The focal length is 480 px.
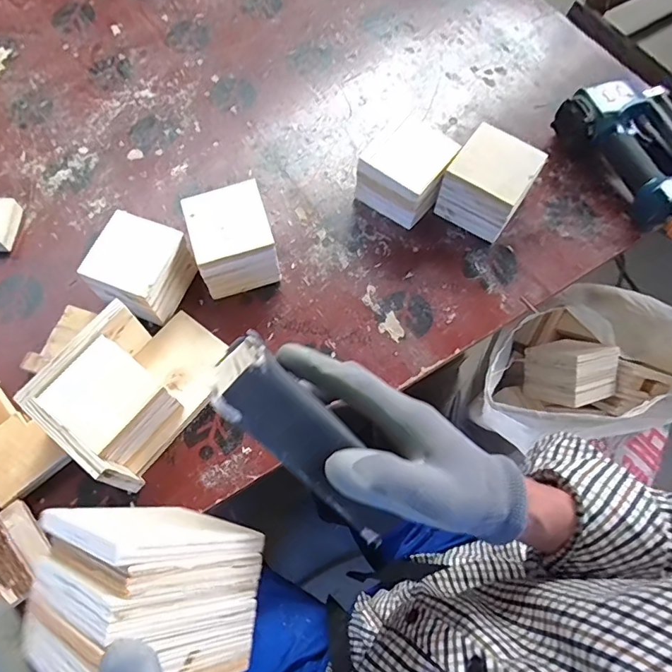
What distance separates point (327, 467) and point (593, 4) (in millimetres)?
1772

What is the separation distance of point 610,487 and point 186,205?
496 mm

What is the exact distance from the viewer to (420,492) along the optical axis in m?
0.258

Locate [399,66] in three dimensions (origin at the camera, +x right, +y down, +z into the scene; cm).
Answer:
(9.0, -38.4, 76.5)

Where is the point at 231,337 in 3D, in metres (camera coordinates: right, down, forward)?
(-0.126, 0.005, 0.579)

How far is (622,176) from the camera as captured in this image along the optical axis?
2.228ft

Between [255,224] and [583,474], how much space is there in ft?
1.366

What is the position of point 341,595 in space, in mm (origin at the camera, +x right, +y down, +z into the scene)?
(8, 426, 745)

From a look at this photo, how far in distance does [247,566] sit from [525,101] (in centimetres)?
73.1

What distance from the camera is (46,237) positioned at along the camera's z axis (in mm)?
639

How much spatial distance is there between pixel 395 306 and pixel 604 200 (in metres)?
0.320

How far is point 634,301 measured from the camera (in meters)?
0.790

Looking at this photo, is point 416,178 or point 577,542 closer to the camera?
point 577,542

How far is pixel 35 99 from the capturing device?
0.736 metres

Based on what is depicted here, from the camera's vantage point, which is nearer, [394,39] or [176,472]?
[176,472]

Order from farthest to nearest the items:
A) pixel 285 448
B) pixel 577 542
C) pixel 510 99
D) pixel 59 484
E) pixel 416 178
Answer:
pixel 510 99 > pixel 416 178 > pixel 59 484 > pixel 577 542 > pixel 285 448

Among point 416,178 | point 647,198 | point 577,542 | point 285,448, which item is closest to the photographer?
point 285,448

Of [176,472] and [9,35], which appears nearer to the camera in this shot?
[176,472]

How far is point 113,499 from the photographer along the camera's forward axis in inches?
19.89

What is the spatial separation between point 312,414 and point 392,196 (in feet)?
1.395

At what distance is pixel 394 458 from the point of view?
0.266m

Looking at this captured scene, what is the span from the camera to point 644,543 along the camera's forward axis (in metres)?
0.309

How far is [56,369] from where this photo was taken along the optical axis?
1.552 feet
